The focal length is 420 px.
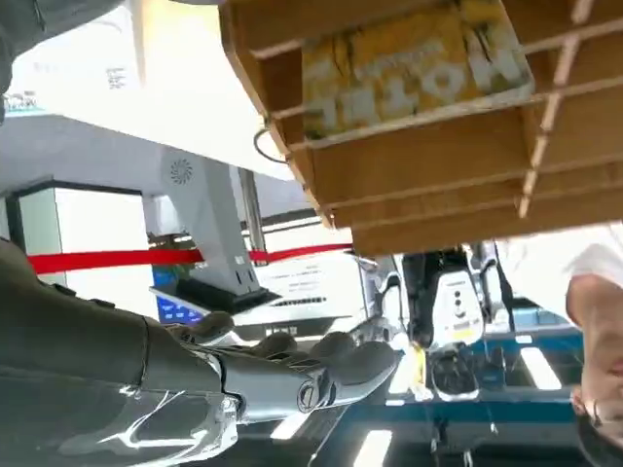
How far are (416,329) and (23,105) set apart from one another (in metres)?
2.09

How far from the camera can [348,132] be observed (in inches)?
4.17

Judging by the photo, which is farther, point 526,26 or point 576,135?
point 576,135

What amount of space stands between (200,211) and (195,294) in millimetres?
299

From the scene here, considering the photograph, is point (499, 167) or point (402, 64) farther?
point (499, 167)

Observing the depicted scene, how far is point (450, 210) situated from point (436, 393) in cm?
217.0

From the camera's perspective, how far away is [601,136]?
184 millimetres

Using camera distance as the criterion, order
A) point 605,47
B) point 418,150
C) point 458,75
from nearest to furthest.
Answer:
point 458,75, point 605,47, point 418,150

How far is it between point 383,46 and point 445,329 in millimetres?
2098

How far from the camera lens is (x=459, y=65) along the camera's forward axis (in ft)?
0.34

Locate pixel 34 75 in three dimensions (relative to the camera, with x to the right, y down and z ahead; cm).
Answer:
(-12.8, -7.3, 18.5)

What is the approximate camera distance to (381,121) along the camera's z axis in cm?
10.4

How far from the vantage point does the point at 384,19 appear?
12.0 centimetres

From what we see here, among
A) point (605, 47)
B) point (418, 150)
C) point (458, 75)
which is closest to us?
point (458, 75)

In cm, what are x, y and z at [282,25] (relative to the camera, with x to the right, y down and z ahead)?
(-0.9, -6.2, 12.6)

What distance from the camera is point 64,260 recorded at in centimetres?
102.7

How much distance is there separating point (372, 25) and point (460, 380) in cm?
232.4

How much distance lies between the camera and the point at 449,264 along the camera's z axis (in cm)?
215.1

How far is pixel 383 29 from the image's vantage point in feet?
0.39

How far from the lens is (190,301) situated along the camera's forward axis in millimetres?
1381

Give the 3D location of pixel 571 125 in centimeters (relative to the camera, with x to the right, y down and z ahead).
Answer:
(11.1, -4.6, 18.8)

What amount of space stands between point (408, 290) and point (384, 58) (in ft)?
6.92

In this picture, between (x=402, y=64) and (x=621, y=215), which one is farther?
(x=621, y=215)
